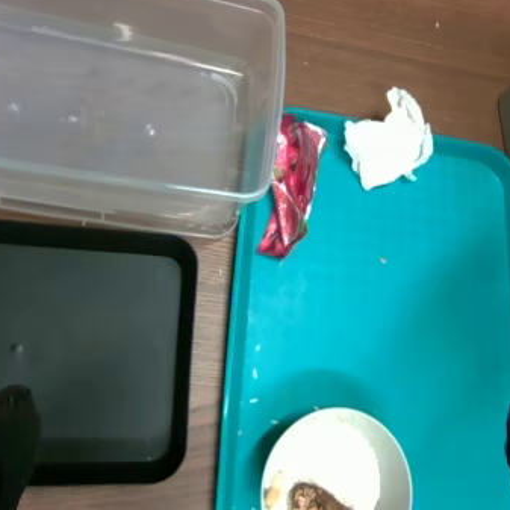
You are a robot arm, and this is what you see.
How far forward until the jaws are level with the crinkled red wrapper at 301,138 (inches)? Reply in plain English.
Roughly 15.2 in.
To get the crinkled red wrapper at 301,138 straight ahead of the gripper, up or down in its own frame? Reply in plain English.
Move the gripper down.
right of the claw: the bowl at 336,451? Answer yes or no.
yes
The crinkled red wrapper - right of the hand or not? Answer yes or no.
yes
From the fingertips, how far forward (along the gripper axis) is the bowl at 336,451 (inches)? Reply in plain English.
The bowl at 336,451: 8.5 in.
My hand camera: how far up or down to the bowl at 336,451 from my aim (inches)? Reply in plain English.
The bowl at 336,451 is 10.4 in down.
